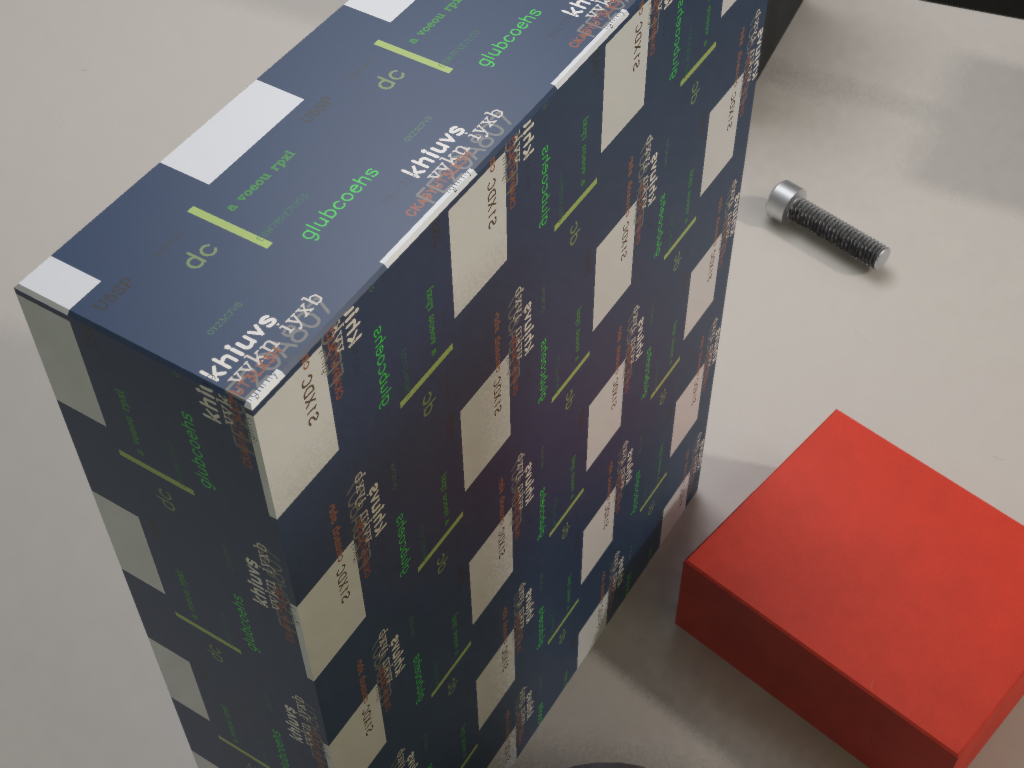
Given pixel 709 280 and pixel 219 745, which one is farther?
pixel 709 280

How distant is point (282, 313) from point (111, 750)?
11.86 inches

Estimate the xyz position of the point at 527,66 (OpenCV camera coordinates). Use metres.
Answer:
(0.003, -0.068, 0.318)

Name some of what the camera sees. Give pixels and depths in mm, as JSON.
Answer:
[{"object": "bolt", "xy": [823, 224], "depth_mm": 668}]

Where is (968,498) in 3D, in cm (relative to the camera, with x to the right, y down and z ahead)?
(16.4, 4.1, 53.1)

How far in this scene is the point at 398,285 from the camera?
28.6 centimetres

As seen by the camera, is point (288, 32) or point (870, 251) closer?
point (870, 251)

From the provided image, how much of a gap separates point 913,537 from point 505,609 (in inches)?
6.67

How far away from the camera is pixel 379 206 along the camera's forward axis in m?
0.289

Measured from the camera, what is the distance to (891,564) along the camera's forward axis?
51.4 centimetres

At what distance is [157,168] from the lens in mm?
297

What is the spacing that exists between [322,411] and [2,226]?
46.5cm

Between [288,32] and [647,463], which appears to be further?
[288,32]

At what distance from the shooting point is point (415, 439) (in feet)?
1.063

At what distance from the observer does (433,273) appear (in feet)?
0.977

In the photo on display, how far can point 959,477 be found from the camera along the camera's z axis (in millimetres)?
591

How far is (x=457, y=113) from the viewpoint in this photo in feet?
1.009

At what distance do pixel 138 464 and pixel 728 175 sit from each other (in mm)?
219
